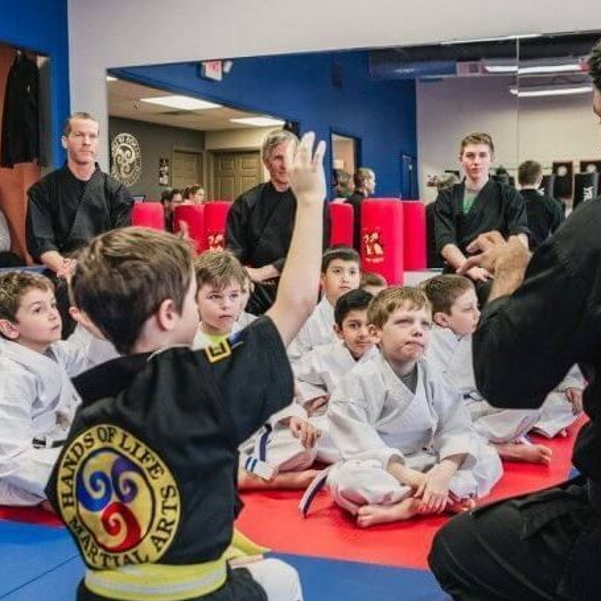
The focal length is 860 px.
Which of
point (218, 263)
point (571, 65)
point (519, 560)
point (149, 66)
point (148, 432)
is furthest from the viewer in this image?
point (149, 66)

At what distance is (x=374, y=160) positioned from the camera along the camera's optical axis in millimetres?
6778

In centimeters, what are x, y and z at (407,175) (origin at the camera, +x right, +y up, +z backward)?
(83, 97, -666)

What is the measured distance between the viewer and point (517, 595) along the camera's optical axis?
2295 millimetres

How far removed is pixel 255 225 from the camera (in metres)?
5.82

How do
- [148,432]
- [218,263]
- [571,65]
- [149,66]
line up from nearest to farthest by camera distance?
[148,432]
[218,263]
[571,65]
[149,66]

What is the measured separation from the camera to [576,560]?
216 centimetres

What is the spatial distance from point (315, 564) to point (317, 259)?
133 cm

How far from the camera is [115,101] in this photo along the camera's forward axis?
7536 mm

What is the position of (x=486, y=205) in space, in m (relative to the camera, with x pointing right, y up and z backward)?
(1.32, 0.68, -6.11)

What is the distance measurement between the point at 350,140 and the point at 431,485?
13.5 feet

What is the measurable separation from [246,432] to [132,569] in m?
0.42

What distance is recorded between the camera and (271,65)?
6.98m

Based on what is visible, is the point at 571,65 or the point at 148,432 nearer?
the point at 148,432

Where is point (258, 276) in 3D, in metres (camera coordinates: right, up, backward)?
(-0.28, 0.16, -5.63)

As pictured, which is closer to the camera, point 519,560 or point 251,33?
point 519,560

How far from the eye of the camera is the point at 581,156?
6.14 metres

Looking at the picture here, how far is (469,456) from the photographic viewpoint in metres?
3.46

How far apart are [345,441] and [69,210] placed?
127 inches

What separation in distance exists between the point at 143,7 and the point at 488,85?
3012 mm

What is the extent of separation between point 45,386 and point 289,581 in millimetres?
1758

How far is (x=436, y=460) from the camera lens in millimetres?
3623
